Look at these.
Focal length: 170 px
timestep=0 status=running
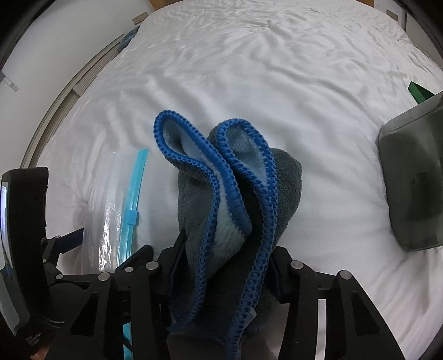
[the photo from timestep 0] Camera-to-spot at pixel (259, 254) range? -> around 72 mm
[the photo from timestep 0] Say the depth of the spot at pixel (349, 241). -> around 96 mm
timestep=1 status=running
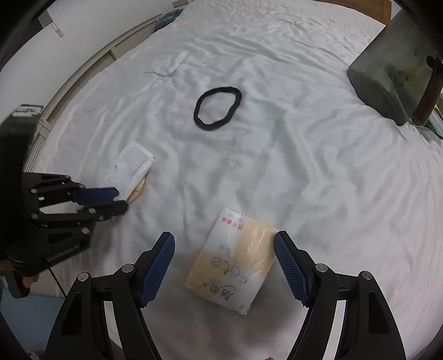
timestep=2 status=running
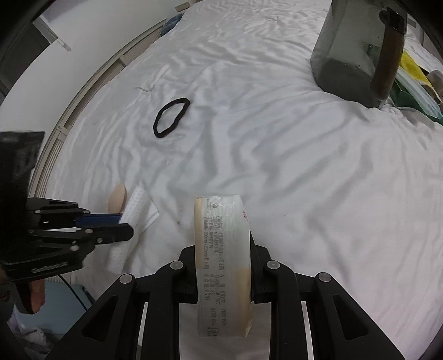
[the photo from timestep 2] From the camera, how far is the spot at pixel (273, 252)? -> around 129 mm
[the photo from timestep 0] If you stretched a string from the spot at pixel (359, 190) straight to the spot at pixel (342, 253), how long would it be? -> around 52 mm
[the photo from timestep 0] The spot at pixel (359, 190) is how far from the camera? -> around 106 mm
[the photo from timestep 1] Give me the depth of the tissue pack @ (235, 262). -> around 113 mm
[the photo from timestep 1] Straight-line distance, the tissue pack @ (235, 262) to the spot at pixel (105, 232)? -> around 148 mm
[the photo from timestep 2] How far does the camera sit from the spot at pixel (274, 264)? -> around 74 mm
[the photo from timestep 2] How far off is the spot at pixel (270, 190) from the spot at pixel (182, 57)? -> around 414 mm
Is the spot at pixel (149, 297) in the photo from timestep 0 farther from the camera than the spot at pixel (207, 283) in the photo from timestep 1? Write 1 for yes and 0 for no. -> 0
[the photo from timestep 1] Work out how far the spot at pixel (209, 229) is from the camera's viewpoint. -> around 139 mm
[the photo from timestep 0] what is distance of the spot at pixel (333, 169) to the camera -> around 117 mm
